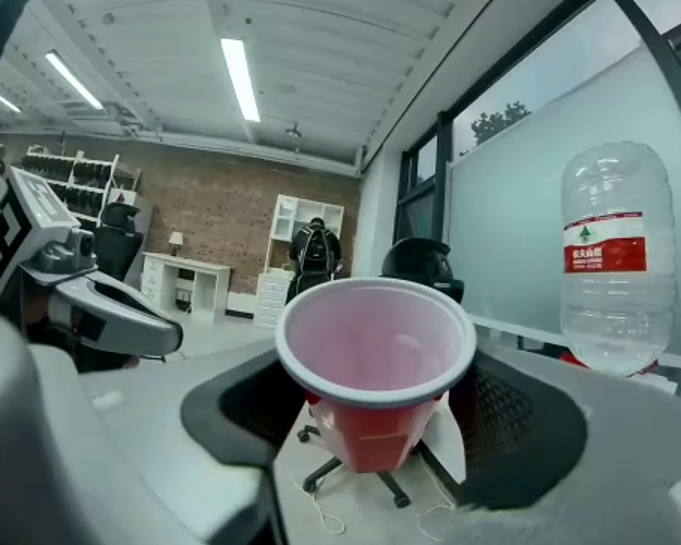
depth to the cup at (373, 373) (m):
0.12
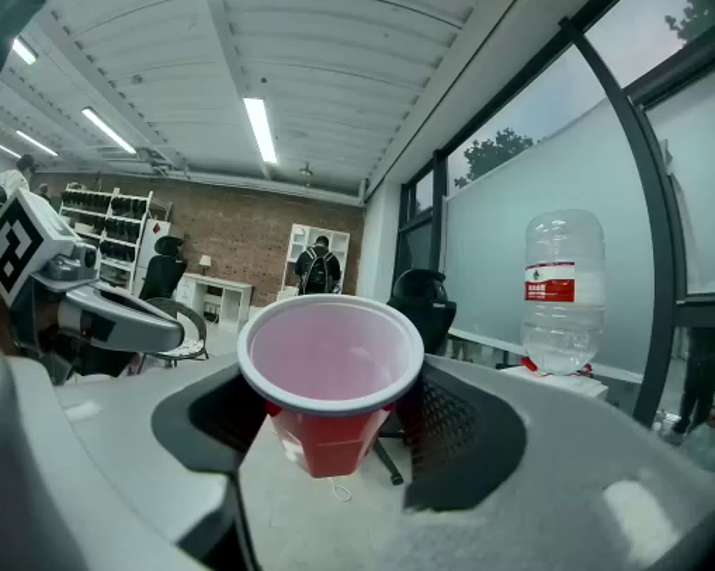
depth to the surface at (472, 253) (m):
1.55
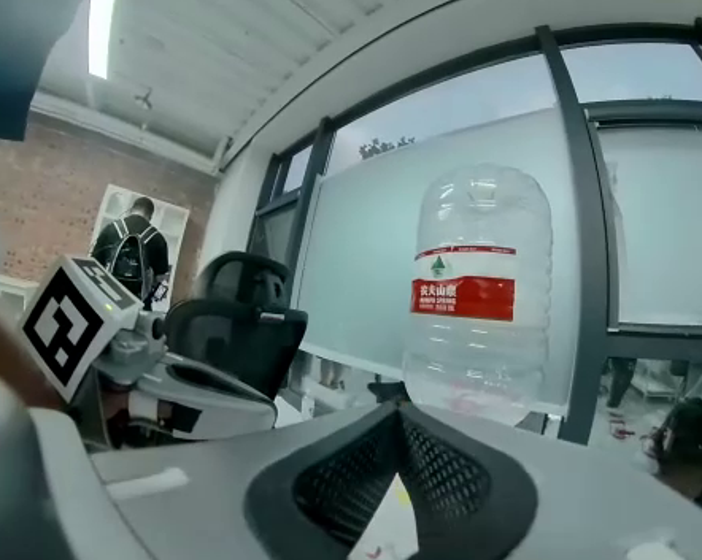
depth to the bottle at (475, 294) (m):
0.28
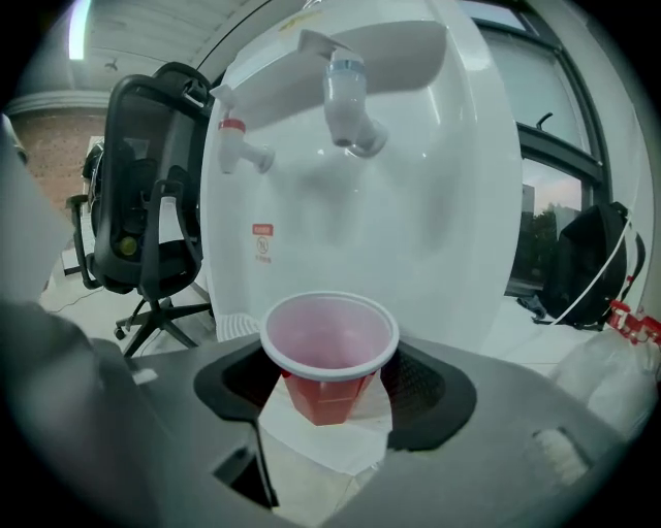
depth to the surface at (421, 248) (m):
0.10
